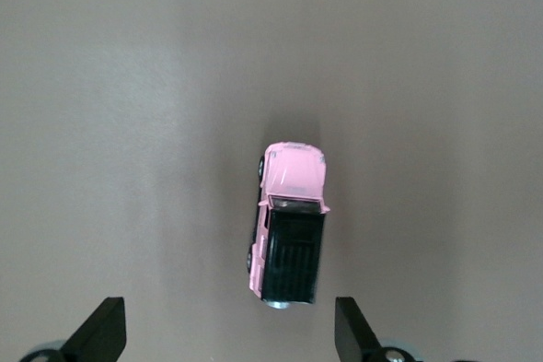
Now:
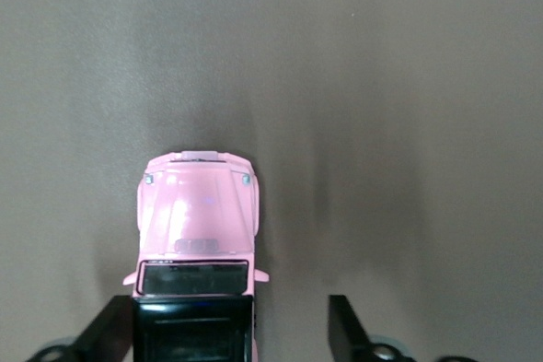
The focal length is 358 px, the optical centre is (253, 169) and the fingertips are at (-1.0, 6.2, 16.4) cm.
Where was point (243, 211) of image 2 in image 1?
[318, 176]
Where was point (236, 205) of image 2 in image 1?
[315, 173]
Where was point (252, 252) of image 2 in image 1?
[322, 196]
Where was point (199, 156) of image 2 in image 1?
[296, 146]
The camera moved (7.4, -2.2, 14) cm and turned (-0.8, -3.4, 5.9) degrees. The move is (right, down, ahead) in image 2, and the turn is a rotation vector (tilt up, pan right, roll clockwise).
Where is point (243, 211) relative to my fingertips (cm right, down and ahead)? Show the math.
In image 1: (318, 176)
Lens distortion: small
Without the rotation = (318, 176) rotated by (0.8, 3.4, -5.9) degrees = (340, 163)
Disparity in x = 340 − 243 = 97 px
Pixels from centre = 340 − 253 = 87 px
Depth = (focal length × move right − pixels from centre × move ahead) / disparity = (358 × 7.4 − 87 × 14) / 97 = (2649.2 − 1218) / 97 = 1431.2 / 97 = 14.8 cm
Right of the camera = (x − centre x) × depth / focal length = (243 − 253) × 14.8 / 358 = -0.4 cm
Down from the camera = (y − centre y) × depth / focal length = (211 − 169) × 14.8 / 358 = 1.7 cm
From the fingertips = (right, down, depth) − fingertips = (-0.4, 1.7, 14.8) − (-1.0, 6.2, 16.4) = (0.6, -4.5, -1.6) cm
Between the fingers? no
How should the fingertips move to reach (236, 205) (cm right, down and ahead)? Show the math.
In image 1: (315, 173)
Lens distortion: small
Without the rotation = (315, 173) rotated by (0.8, 3.4, -5.9) degrees = (337, 160)
Disparity in x = 337 − 236 = 101 px
Pixels from centre = 337 − 253 = 84 px
Depth = (focal length × move right − pixels from centre × move ahead) / disparity = (358 × 7.4 − 84 × 14) / 101 = (2649.2 − 1176) / 101 = 1473.2 / 101 = 14.6 cm
Right of the camera = (x − centre x) × depth / focal length = (236 − 253) × 14.6 / 358 = -0.7 cm
Down from the camera = (y − centre y) × depth / focal length = (205 − 169) × 14.6 / 358 = 1.5 cm
From the fingertips = (right, down, depth) − fingertips = (-0.7, 1.5, 14.6) − (-1.0, 6.2, 16.4) = (0.3, -4.7, -1.8) cm
Between the fingers? no
